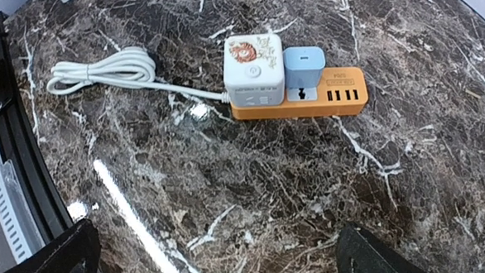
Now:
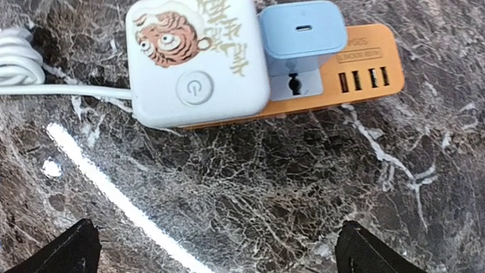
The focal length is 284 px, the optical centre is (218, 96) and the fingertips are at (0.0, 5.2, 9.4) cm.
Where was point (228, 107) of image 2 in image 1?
[266, 80]
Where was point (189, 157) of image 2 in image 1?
[238, 135]
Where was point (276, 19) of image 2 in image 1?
[291, 53]
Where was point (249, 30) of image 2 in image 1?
[278, 52]
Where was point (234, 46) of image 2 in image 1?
[271, 57]
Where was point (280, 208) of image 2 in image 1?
[290, 173]
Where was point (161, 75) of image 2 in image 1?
[239, 65]
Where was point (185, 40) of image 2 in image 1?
[251, 53]
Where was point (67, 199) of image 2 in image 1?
[150, 156]
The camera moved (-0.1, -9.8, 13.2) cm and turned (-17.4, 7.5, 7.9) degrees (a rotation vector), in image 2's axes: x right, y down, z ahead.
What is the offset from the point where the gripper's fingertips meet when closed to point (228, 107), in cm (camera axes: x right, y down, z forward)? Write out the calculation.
In image 1: (266, 80)
Lens distortion: small
With the camera's turn undone = (266, 80) rotated by (17.4, -7.5, -7.9) degrees = (221, -14)
Parallax in y = -14 - 107 = -121 px
Pixels from centre = -14 - 96 = -110 px
Depth = (focal length * move down - pixels from centre * move ahead) / parallax = (284 * (-9.8) - (-110) * 13.2) / (-121) = (-2783.2 - (-1452)) / (-121) = -1331.2 / (-121) = 11.0 cm
Right of the camera = (x - centre x) * depth / focal length = (228 - 218) * 11.0 / 284 = 0.4 cm
Down from the camera = (y - centre y) * depth / focal length = (107 - 96) * 11.0 / 284 = 0.4 cm
Offset = (right, down, depth) - fingertips = (0.4, 0.4, 11.0) - (0.0, 5.2, 9.4) = (0.4, -4.8, 1.6) cm
Would the fingertips close on that exact spot? no
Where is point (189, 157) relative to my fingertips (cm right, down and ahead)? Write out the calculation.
In image 1: (238, 135)
Lens distortion: small
With the camera's turn undone = (238, 135) rotated by (17.4, -7.5, -7.9) degrees = (200, 48)
Parallax in y = 48 - 157 = -109 px
Pixels from centre = 48 - 96 = -48 px
Depth = (focal length * move down - pixels from centre * move ahead) / parallax = (284 * (-9.8) - (-48) * 13.2) / (-109) = (-2783.2 - (-633.6)) / (-109) = -2149.6 / (-109) = 19.7 cm
Right of the camera = (x - centre x) * depth / focal length = (189 - 218) * 19.7 / 284 = -2.0 cm
Down from the camera = (y - centre y) * depth / focal length = (157 - 96) * 19.7 / 284 = 4.2 cm
Offset = (right, down, depth) - fingertips = (-2.0, 4.2, 19.7) - (0.0, 5.2, 9.4) = (-2.0, -1.0, 10.3) cm
Would the fingertips close on that exact spot? no
